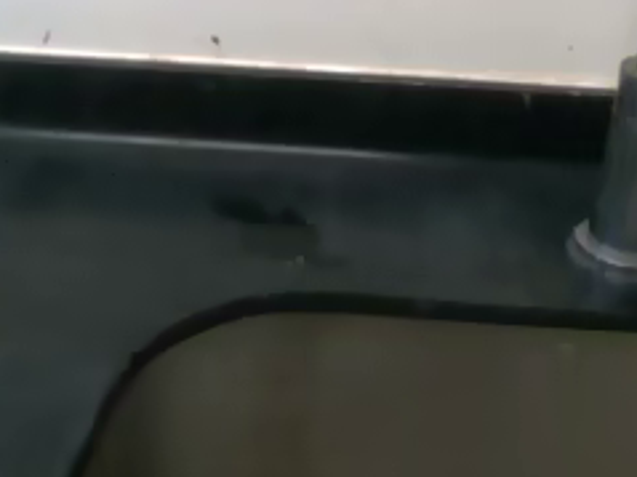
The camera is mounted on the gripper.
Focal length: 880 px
**Question:** Compute the depth of the surface at (97,363) in camera coordinates.
**Answer:** 35.6 cm

**Question:** Compute the depth of the surface at (46,443) in camera coordinates.
**Answer:** 32.1 cm

**Question:** Compute the depth of the surface at (582,86) in camera coordinates.
**Answer:** 49.0 cm

**Question:** Compute the depth of the surface at (366,83) in camera coordinates.
**Answer:** 48.9 cm

